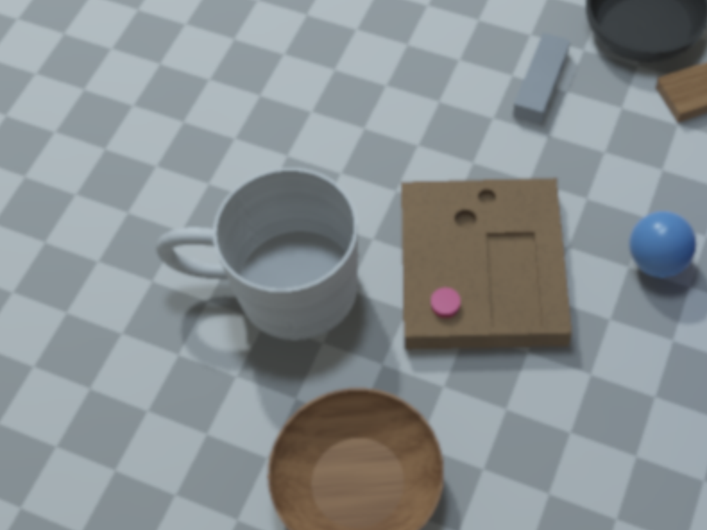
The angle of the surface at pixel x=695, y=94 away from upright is 90°.
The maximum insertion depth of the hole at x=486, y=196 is 0.6 cm.
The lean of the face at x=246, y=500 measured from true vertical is 90°.
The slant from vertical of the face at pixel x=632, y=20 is 90°.
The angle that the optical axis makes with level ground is 60°.
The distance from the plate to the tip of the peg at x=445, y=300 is 0.6 cm.
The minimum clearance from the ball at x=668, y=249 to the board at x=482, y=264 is 3.9 cm.
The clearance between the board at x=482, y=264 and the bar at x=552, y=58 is 5.4 cm.
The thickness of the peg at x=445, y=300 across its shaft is 1.7 cm.
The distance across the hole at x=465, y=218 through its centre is 1.4 cm.
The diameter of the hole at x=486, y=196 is 1.1 cm.
